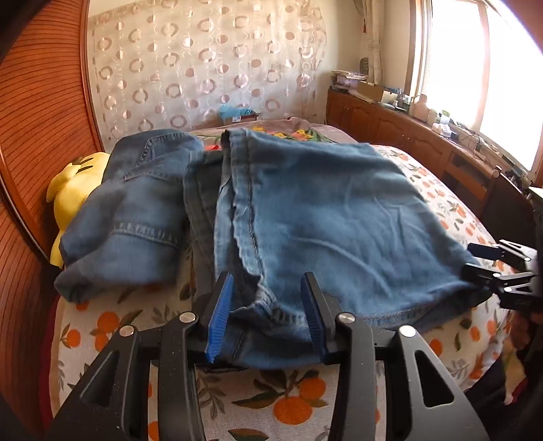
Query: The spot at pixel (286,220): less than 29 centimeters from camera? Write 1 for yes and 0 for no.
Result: 1
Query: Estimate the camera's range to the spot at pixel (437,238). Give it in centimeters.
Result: approx. 17.7 centimeters
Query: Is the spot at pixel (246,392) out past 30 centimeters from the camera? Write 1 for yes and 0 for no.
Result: 0
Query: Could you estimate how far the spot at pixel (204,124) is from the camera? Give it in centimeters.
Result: approx. 175.2 centimeters
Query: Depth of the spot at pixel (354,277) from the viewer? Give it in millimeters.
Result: approx. 145 millimeters
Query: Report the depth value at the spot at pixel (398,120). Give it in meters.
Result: approx. 1.221 meters
